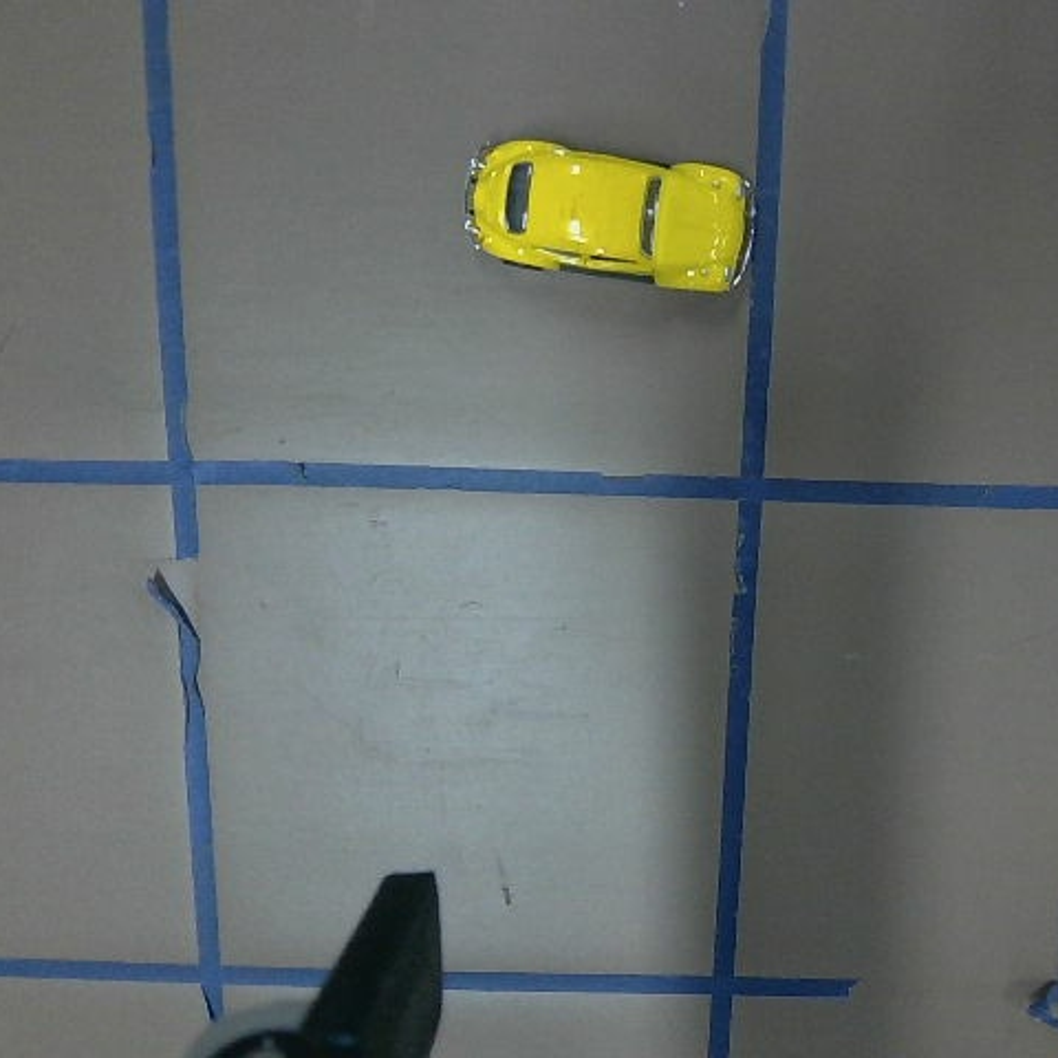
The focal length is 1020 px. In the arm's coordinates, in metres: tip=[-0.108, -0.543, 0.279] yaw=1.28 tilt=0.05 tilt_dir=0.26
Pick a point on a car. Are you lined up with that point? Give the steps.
Car: pixel (607, 214)
Where the gripper would land: (680, 562)
Error right in the picture ≈ -0.027 m
Error up in the picture ≈ 0.141 m
Picture right, in the arm's axes = (cos(yaw), sin(yaw)) = (cos(1.28), sin(1.28)) = (0.287, 0.958)
Picture up, in the arm's axes = (-sin(yaw), cos(yaw)) = (-0.958, 0.287)
Move = error right · picture right + error up · picture up = -0.027 · (0.287, 0.958) + 0.141 · (-0.958, 0.287) = (-0.143, 0.015) m
New position = tip + move = (-0.108, -0.543) + (-0.143, 0.015) = (-0.251, -0.528) m
Length of the move = √((-0.143)² + 0.015²) = 0.144 m
Lined up (within 0.02 m)? 0.144 ≥ 0.02, so no
